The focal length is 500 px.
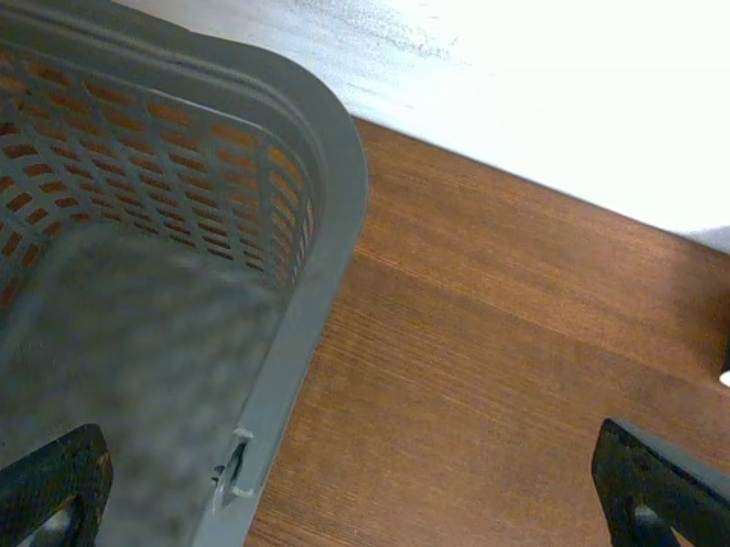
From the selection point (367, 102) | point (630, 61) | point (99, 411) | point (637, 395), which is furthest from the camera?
point (367, 102)

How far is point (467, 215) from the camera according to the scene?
51.7cm

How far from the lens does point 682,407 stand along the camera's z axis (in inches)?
18.70

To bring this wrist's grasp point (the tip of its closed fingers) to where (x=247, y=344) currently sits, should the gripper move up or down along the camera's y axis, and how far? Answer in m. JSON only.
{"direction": "down", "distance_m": 0.028}

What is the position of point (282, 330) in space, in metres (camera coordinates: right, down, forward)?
(-0.031, 0.021, 0.182)

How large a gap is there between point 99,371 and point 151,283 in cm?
8.6

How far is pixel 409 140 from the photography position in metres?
0.54

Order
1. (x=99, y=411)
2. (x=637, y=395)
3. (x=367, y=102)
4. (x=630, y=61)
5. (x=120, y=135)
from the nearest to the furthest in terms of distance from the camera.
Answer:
(x=120, y=135), (x=630, y=61), (x=99, y=411), (x=637, y=395), (x=367, y=102)

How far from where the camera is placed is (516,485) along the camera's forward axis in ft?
1.45

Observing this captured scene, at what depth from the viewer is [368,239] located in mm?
500

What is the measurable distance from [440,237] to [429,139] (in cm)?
11.5

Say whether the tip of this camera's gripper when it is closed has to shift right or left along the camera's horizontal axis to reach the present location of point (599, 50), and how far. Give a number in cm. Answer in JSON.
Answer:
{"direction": "right", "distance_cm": 17.9}

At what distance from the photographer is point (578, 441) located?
0.46 meters

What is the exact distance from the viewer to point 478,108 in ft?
1.55

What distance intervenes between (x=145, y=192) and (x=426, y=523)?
35.9cm

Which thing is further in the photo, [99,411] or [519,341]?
[519,341]

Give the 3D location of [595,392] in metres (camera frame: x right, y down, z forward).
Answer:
(0.220, 0.114, 0.472)

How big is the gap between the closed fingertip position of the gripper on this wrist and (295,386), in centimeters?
8.5

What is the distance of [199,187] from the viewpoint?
1.083 feet

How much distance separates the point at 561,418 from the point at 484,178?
0.25 meters

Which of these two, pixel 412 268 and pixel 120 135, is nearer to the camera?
pixel 120 135

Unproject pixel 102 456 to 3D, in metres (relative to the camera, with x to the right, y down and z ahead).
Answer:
(-0.050, 0.035, 0.093)

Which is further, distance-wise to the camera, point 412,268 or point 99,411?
point 412,268

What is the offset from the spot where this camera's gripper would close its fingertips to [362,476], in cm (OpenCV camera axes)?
(0.1, 14.5, 33.8)

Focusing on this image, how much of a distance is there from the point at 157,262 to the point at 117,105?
8.04 inches

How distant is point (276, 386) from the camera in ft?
0.57
